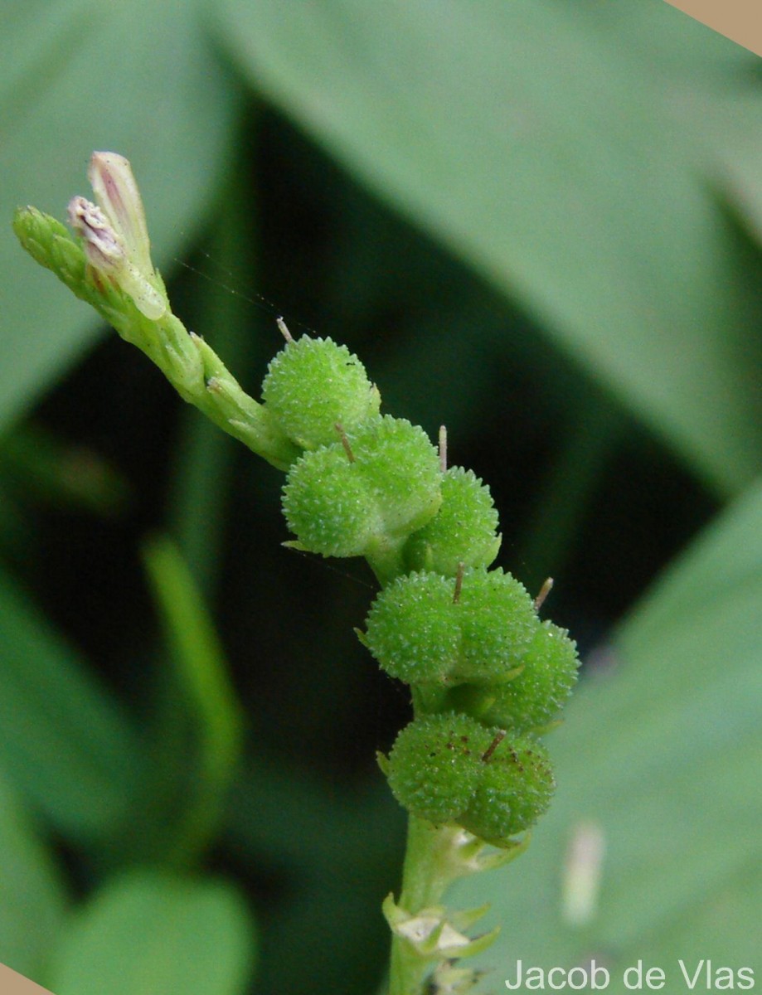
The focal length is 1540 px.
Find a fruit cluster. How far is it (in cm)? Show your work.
Location: (426, 595)
Opposite edges: (303, 337), (529, 822)
Size in the image = sqrt((529 - 303)^2 + (822 - 337)^2) = 535 px
Real size ≈ 1.6 cm
Depth = focal length * real size / size in the image = 1540 * 1.6 / 535 = 4.6 cm
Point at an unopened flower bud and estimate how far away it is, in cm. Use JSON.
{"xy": [118, 232], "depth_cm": 4.6}
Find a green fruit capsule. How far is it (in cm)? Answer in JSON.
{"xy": [451, 628], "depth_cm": 4.4}
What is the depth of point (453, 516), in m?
0.045
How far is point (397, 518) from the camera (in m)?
0.044
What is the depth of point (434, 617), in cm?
4.3
